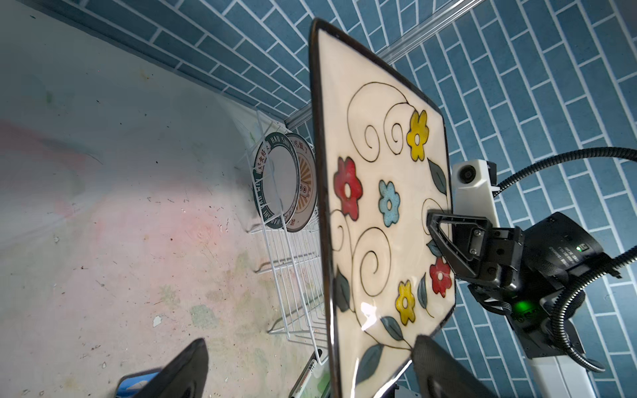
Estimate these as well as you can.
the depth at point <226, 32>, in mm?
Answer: It's about 431 mm away.
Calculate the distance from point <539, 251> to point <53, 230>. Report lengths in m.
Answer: Looks like 0.501 m.
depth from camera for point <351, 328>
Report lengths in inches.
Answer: I'd estimate 4.7 in.
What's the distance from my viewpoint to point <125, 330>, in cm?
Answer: I'd estimate 26.2 cm.
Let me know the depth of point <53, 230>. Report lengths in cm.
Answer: About 23.8 cm.
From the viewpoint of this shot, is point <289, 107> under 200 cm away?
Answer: Yes.
